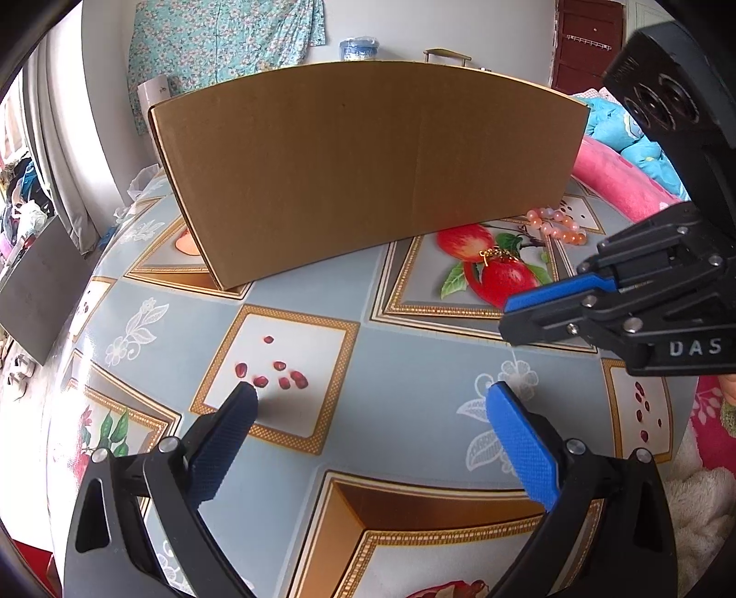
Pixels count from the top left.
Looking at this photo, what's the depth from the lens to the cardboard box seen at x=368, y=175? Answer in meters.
Approximately 0.131 meters.

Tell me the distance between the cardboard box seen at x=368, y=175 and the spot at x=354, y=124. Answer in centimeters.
Best guess: 2.9 centimeters.

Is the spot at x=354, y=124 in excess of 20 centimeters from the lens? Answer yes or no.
no

